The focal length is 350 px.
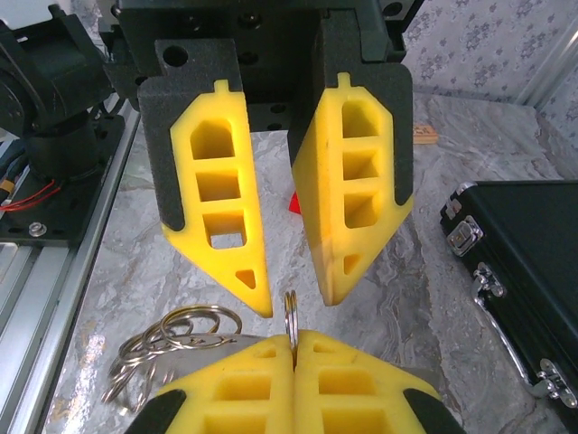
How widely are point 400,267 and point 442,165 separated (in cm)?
21.1

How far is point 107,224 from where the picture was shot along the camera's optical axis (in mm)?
344

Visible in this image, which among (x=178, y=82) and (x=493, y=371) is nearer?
(x=178, y=82)

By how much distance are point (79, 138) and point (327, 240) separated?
0.32 metres

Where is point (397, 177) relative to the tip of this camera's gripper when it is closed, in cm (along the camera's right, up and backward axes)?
(3.0, 4.7, -0.8)

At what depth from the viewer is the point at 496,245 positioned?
0.33 m

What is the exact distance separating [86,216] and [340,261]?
0.31 metres

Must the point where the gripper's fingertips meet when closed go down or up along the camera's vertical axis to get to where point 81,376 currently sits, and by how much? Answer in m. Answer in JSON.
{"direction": "down", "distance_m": 0.079}

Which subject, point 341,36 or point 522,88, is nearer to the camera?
point 341,36

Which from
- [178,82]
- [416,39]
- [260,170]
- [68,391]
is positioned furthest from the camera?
[416,39]

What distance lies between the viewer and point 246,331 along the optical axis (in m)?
0.29

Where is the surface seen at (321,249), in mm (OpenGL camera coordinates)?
(10, -10, -107)

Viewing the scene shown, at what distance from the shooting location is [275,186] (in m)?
0.41

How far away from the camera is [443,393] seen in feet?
0.94

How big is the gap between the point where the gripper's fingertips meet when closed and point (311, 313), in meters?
0.23

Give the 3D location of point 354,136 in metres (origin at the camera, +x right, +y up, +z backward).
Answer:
(0.019, 0.025, -0.106)

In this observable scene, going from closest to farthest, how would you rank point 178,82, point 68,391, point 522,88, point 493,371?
point 178,82 < point 68,391 < point 493,371 < point 522,88

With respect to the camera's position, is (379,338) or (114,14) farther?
(379,338)

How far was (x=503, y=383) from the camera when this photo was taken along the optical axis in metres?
0.30

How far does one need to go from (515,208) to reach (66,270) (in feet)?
1.41

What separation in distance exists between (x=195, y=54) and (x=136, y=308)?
25.3cm

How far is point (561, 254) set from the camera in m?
0.32

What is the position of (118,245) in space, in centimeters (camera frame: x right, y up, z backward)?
(-16.0, -2.6, -32.8)

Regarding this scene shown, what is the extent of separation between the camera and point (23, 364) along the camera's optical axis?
9.89 inches

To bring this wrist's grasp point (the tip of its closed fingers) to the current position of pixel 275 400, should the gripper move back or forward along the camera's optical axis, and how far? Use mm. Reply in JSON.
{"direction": "back", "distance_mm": 33}

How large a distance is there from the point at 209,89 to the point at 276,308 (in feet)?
0.82

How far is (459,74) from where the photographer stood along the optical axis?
2.220 feet
